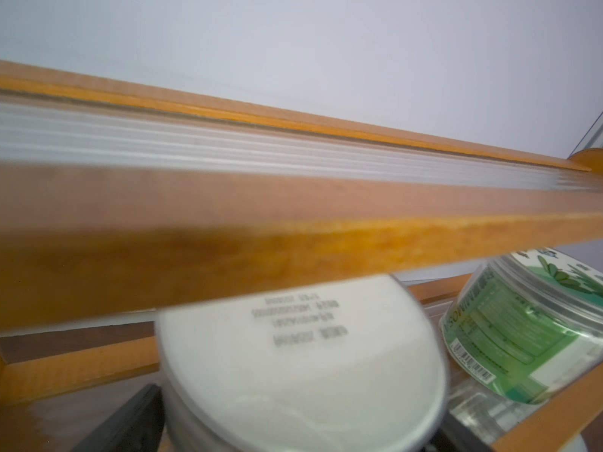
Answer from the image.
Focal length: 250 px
How far across, left or right, is the jar near column 541, row 316 from the jaws (inches)? Roughly is fine. Answer in a sentence. My estimate is 6 inches to the right.
